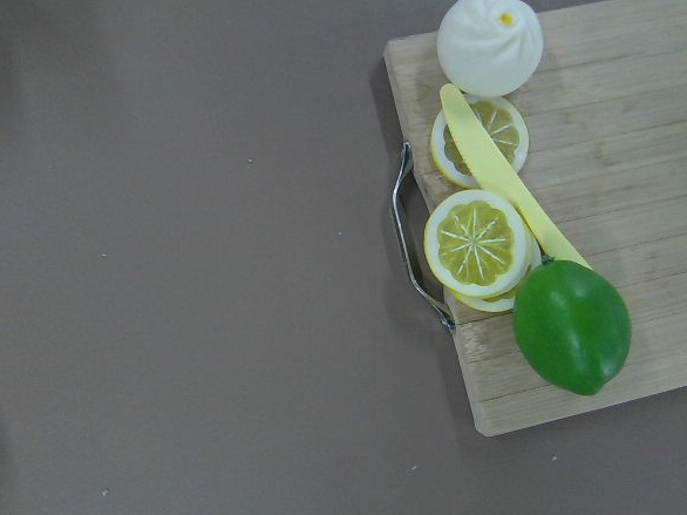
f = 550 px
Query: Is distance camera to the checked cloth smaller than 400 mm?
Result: I don't see a checked cloth.
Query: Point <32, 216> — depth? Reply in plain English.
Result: Approximately 322 mm.
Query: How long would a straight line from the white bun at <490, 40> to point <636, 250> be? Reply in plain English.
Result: Somewhere around 153 mm.
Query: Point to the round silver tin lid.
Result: This photo doesn't show any round silver tin lid.
